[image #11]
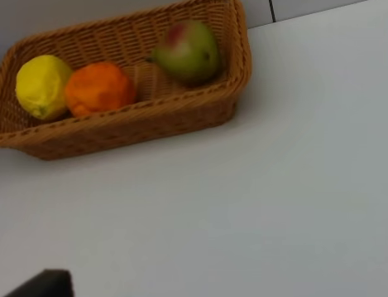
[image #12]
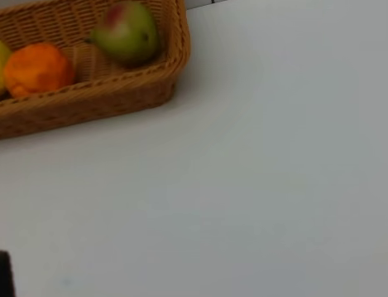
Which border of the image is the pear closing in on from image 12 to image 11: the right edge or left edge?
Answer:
right edge
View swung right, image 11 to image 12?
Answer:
yes
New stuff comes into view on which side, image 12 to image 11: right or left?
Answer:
left
